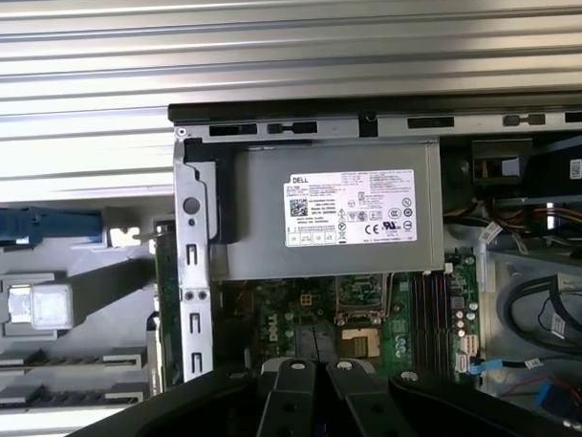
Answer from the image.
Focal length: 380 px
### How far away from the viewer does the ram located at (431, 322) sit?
approx. 364 millimetres

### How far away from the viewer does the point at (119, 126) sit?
approx. 373 millimetres

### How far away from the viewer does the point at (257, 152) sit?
approx. 223 millimetres

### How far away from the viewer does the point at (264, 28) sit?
approx. 375 millimetres

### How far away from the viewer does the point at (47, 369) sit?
approx. 364 millimetres

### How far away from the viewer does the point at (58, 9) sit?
approx. 372 millimetres

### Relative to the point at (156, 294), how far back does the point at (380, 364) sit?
approx. 74 millimetres

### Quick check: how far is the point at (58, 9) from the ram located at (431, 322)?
approx. 480 millimetres

